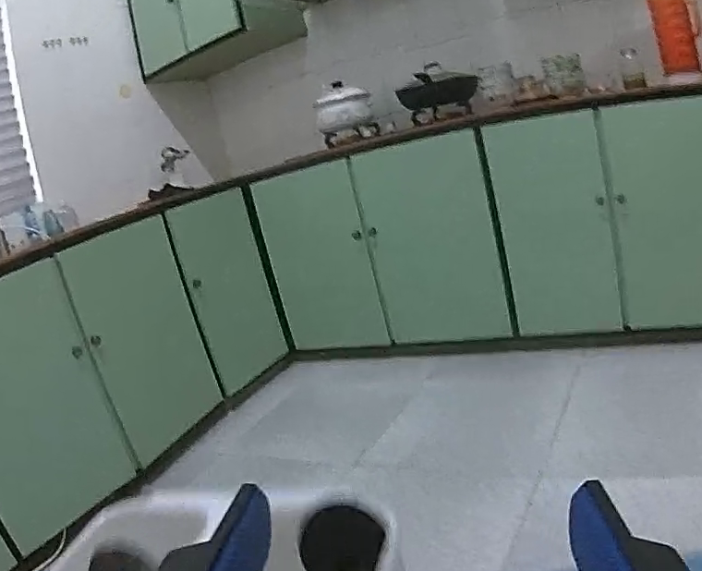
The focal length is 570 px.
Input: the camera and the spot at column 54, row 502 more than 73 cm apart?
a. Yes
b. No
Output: a.
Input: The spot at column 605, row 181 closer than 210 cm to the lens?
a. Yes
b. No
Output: a.
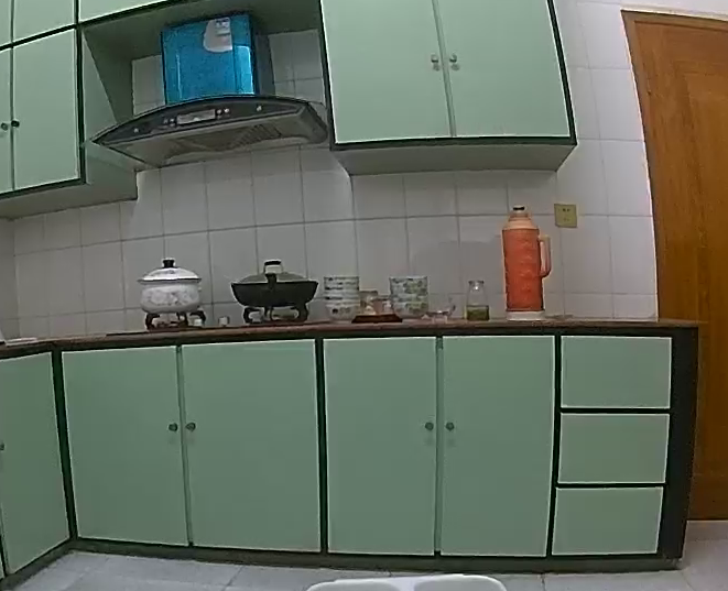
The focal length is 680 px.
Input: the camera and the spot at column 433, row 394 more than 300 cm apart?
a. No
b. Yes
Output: a.
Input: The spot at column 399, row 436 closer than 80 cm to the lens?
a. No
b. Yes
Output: a.
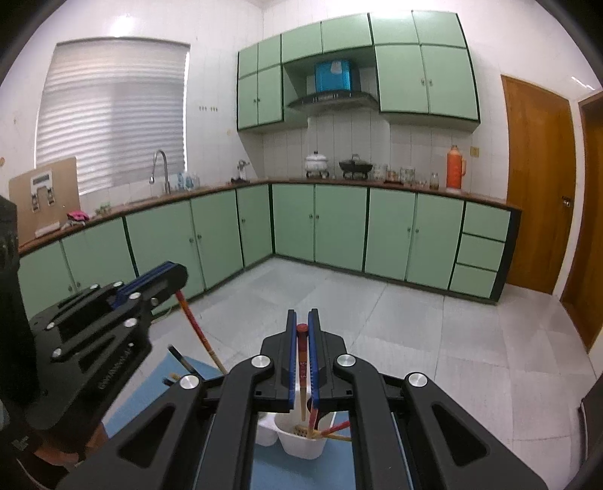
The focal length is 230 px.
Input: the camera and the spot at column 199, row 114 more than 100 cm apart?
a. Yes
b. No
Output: a.
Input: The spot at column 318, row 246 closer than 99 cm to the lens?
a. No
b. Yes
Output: a.
